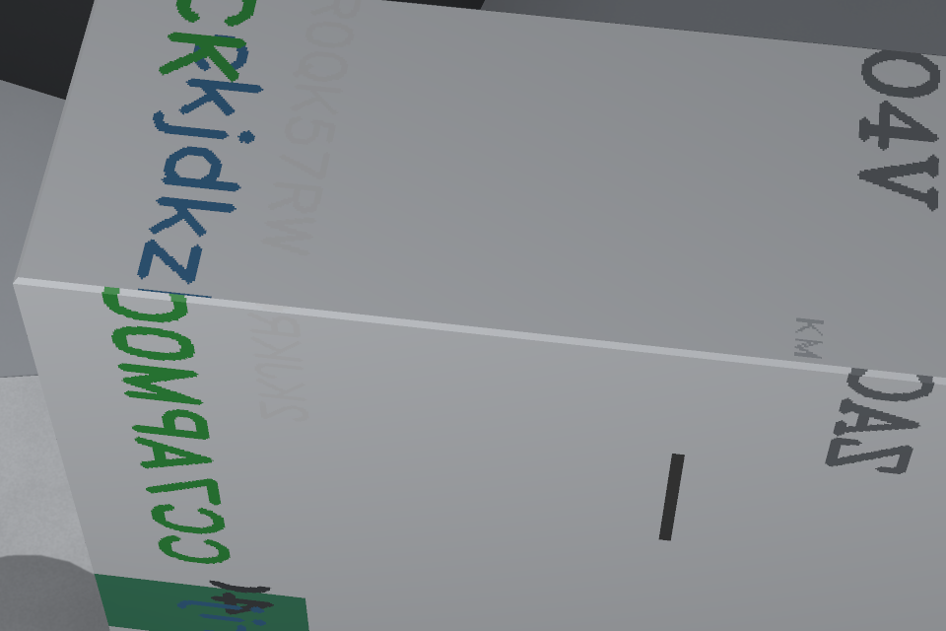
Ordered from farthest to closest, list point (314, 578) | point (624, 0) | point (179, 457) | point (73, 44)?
point (624, 0), point (73, 44), point (314, 578), point (179, 457)

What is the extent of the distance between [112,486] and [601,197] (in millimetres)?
108

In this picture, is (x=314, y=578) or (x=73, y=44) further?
(x=73, y=44)

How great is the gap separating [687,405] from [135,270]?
3.56 inches

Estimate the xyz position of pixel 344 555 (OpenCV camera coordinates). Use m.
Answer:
(-0.024, 0.044, 0.426)

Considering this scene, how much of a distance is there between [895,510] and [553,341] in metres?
0.072

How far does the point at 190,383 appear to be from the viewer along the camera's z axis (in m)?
0.382

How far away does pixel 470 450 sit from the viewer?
389 millimetres

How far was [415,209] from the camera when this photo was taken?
1.218ft

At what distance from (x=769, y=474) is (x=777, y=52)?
7.1 centimetres

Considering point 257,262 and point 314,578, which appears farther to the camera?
point 314,578

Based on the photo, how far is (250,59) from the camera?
38.9cm

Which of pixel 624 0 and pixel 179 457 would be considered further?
pixel 624 0

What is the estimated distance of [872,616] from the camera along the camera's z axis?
1.378 ft

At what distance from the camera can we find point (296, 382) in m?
0.377

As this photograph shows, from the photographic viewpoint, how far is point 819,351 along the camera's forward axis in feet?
1.170

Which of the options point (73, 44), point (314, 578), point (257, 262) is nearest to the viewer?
point (257, 262)

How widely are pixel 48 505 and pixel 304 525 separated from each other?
12.0 centimetres

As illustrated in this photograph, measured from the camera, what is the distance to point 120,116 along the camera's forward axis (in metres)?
0.381

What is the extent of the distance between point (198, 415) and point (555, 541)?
0.226ft

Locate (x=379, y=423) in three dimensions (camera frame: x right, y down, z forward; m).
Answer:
(-0.016, 0.018, 0.385)

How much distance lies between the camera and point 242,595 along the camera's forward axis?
17.54 inches

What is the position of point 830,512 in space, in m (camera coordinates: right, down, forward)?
(0.061, 0.033, 0.391)
